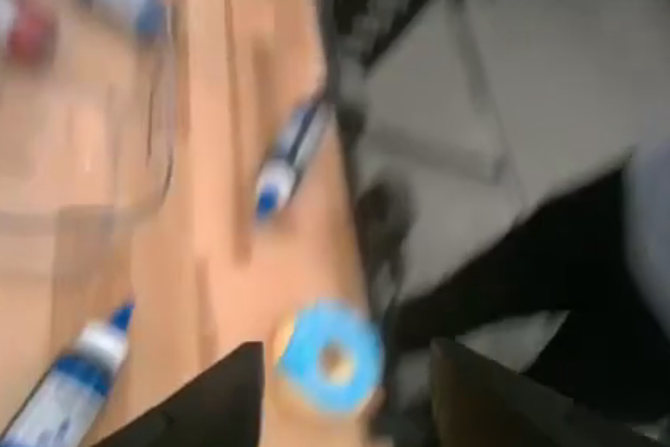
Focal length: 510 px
<question>Which direction, right or left as seen in the image, should the blue doughnut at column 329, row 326 be nudged to get it closer to the blue candy-color bottle at column 48, row 428?</question>
<answer>left</answer>
<question>With the camera turned upside down around its lens axis, which side of the blue candy-color bottle at column 48, row 428 would the blue doughnut be on, right or left?</question>
<answer>left</answer>
<question>Under the rule 'ignore the blue candy-color bottle at column 48, row 428 unless it is the nearer of it and the blue doughnut to the lens', is the blue candy-color bottle at column 48, row 428 ignored?</question>
<answer>no</answer>
<question>If a grayscale depth render shows close things white and distant things black, which would be blacker, the blue doughnut or the blue candy-color bottle at column 48, row 428?</question>
<answer>the blue doughnut</answer>
